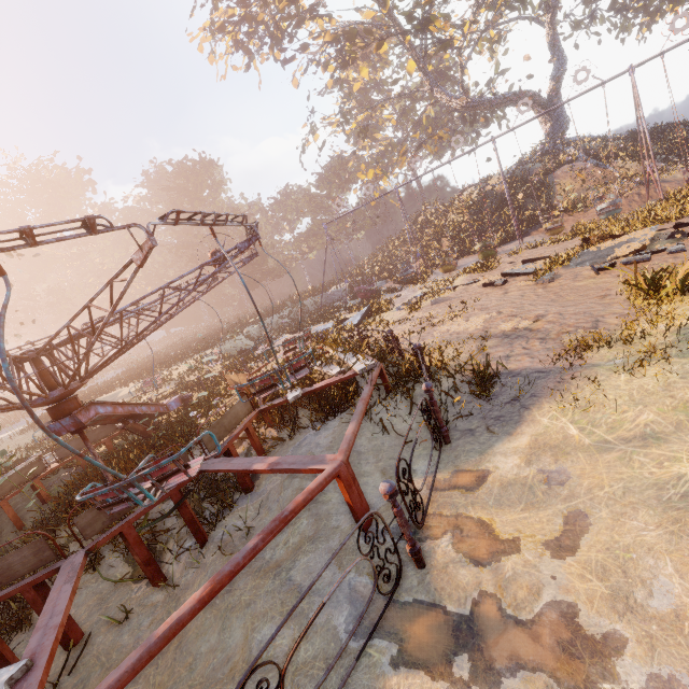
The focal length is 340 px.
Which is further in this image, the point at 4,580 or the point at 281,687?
the point at 4,580

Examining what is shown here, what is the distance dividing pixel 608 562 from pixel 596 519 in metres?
0.42

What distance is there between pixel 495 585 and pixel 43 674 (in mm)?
3723

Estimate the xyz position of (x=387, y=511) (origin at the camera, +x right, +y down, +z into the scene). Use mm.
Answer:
(520, 2046, 4211)

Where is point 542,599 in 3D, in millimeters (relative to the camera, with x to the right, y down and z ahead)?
(1552, 2001, 2707)

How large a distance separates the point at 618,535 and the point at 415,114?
176 ft

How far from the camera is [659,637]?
2.23 meters

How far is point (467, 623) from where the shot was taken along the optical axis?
2.74 m

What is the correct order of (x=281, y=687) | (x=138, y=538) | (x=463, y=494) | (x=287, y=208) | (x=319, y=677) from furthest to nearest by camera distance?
(x=287, y=208)
(x=138, y=538)
(x=463, y=494)
(x=319, y=677)
(x=281, y=687)

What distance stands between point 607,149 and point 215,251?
30797 mm

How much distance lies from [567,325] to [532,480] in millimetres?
4223

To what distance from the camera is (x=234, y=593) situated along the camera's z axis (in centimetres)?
400

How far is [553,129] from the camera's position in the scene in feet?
95.6

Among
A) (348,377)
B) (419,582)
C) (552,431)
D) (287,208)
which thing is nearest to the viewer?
(419,582)

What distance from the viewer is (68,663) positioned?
4.36 metres

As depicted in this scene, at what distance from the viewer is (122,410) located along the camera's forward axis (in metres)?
8.42

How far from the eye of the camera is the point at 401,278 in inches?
1058

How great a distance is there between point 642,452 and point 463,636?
2518 mm

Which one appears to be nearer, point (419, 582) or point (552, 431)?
point (419, 582)

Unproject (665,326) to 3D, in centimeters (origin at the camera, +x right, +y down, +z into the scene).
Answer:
(476, -26, 510)

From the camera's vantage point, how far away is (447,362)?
6.73 m

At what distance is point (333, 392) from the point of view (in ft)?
25.4

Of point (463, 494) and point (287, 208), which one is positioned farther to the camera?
point (287, 208)
